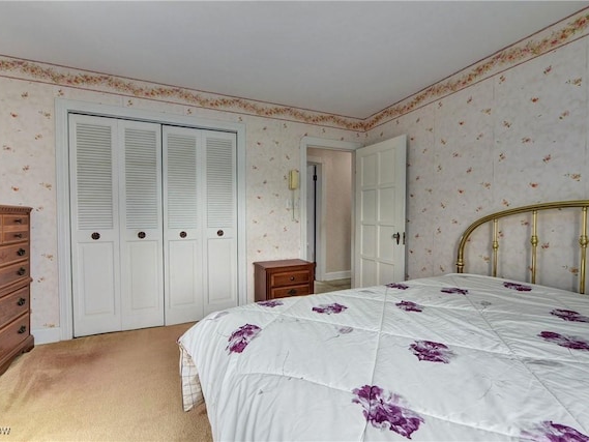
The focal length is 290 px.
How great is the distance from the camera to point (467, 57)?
231 centimetres

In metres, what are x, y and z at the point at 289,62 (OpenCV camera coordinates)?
(-0.05, -1.27, 2.34)

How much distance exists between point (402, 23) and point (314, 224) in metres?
3.42

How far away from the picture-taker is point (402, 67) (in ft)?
8.06

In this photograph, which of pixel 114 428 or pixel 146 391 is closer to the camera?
pixel 114 428

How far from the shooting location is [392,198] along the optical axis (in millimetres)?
3056

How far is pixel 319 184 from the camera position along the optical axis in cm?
493

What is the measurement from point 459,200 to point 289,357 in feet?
7.40

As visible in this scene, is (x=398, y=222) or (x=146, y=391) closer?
(x=146, y=391)

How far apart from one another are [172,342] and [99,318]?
0.73 meters

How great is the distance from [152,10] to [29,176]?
5.50ft

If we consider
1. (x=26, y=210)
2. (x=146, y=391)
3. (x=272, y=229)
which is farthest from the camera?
(x=272, y=229)

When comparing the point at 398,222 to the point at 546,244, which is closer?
the point at 546,244

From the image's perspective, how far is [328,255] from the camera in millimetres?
4987

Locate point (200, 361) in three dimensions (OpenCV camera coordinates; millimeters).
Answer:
(-378, 562, 1145)

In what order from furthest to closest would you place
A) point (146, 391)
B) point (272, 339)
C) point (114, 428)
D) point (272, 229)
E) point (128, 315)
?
1. point (272, 229)
2. point (128, 315)
3. point (146, 391)
4. point (114, 428)
5. point (272, 339)

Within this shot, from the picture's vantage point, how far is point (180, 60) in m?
2.28

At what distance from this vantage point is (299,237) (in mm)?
3425

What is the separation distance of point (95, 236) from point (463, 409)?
2.84 meters

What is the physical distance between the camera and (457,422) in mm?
641

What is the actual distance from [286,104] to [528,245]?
253cm

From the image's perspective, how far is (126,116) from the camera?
8.44 feet

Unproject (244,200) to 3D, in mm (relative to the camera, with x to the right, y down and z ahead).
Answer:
(-540, -223, 3104)
